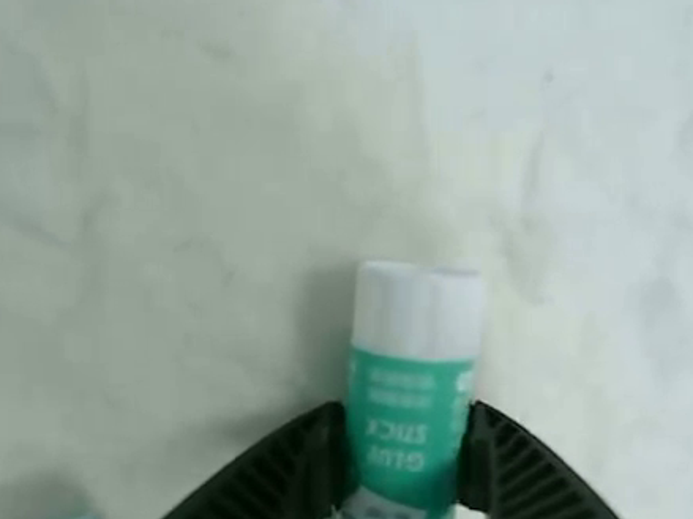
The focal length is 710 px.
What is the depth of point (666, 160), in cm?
13.6
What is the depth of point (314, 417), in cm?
12.9
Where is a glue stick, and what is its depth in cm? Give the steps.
Pixel: (415, 333)
Opposite edges: (353, 486), (455, 495)
Apparent size = √((455 − 353)² + (495 − 486)²) = 102 px
Real size ≈ 1.8 cm
Distance = focal length × real size ÷ apparent size = 710 × 1.8 ÷ 102 = 12.5 cm
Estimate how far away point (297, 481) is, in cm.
11.1
